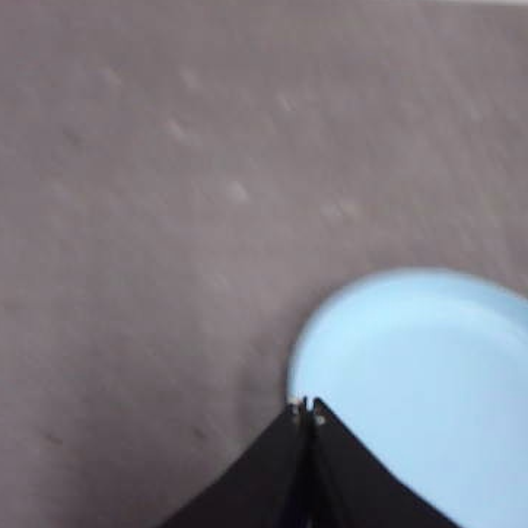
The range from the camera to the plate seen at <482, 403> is sixteen inches.
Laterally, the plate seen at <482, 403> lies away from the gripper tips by four inches to the right.
